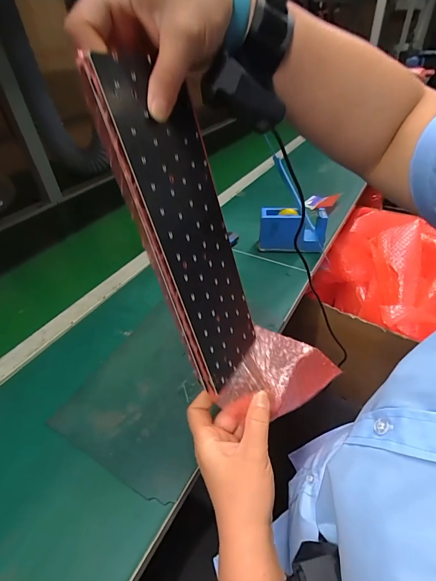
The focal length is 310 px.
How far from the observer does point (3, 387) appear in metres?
0.429

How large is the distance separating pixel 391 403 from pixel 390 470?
4.9 centimetres

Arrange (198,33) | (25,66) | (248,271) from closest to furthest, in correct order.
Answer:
1. (198,33)
2. (248,271)
3. (25,66)

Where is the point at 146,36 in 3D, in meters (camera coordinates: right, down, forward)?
(-0.051, -0.180, 0.221)

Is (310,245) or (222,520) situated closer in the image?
(222,520)

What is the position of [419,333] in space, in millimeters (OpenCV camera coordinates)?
(437, 93, 674)

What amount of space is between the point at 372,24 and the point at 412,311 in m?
2.191

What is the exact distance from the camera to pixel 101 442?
36.6 cm

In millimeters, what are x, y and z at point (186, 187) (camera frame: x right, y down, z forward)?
(-27, -87, 263)

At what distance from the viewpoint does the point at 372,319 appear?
0.703 metres

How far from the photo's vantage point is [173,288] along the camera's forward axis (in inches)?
10.05

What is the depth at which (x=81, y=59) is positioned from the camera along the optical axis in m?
0.190

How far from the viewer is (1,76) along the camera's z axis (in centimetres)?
70.6

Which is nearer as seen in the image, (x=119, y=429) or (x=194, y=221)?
(x=194, y=221)

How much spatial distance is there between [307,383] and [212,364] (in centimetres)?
13.1

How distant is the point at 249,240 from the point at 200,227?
50.8cm

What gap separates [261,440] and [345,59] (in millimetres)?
354

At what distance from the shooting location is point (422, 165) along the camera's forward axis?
0.283 meters

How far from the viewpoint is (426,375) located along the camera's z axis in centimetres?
22.5

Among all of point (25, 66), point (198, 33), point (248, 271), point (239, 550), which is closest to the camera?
point (198, 33)

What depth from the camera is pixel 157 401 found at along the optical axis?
406 mm

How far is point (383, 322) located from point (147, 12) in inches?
26.91

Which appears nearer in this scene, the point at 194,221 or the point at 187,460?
the point at 194,221
